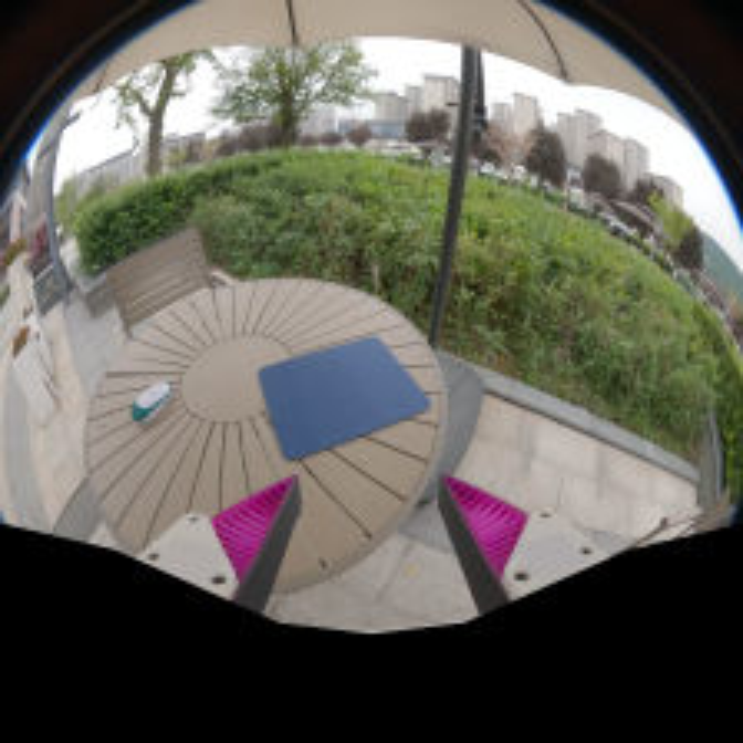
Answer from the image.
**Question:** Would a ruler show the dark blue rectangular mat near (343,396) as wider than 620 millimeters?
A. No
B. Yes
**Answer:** A

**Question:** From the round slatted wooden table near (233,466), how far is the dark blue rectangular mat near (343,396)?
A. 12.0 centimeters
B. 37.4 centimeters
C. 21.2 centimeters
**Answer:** C

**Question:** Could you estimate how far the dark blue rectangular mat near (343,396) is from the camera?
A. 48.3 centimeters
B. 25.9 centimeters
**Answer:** A

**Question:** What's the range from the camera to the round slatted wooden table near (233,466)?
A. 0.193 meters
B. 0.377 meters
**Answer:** B

